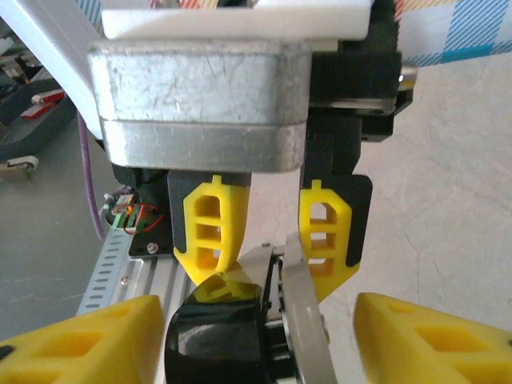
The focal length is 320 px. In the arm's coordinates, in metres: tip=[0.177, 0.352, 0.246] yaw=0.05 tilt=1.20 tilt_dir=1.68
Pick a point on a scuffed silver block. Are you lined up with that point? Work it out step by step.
Scuffed silver block: at (201, 105)
Spot straight below the gripper: (257, 311)
Gap right in the picture ≈ 0.000 m
Gap up in the picture ≈ 0.013 m
Picture right, in the arm's axes = (cos(yaw), sin(yaw)) = (cos(0.05), sin(0.05)) = (0.999, 0.050)
Picture up, in the arm's axes = (-sin(yaw), cos(yaw)) = (-0.050, 0.999)
Move = gap right · picture right + gap up · picture up = 0.000 · (0.999, 0.050) + 0.013 · (-0.050, 0.999) = (-0.001, 0.013) m
Target = tip + move = (0.177, 0.352) + (-0.001, 0.013) = (0.176, 0.365) m
Distance to move = √((-0.001)² + 0.013²) = 0.013 m
Lined up (within 0.02 m)? 0.013 < 0.02, so yes
